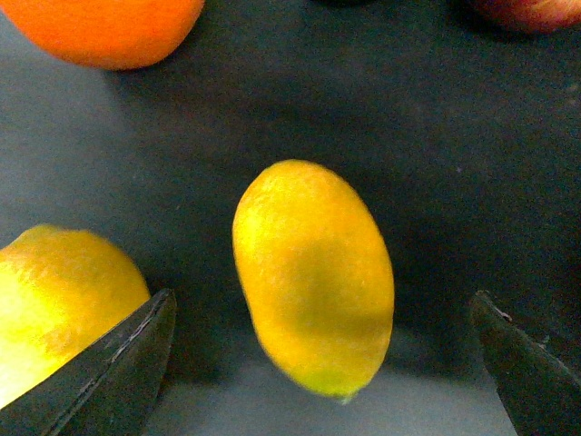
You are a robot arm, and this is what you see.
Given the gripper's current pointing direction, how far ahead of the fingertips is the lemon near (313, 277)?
0.5 inches

